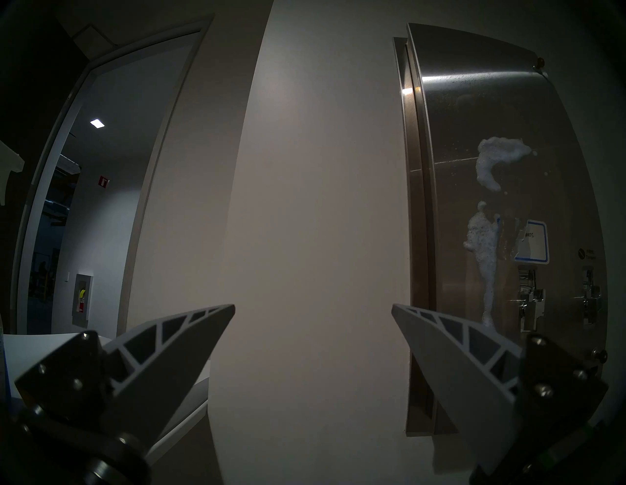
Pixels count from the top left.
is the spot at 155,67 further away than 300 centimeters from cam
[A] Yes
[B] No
[B]
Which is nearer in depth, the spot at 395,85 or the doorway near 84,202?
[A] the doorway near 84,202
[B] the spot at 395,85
[B]
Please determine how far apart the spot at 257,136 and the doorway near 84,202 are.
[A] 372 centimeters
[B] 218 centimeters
[A]
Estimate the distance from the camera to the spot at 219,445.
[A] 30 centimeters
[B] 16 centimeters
[A]
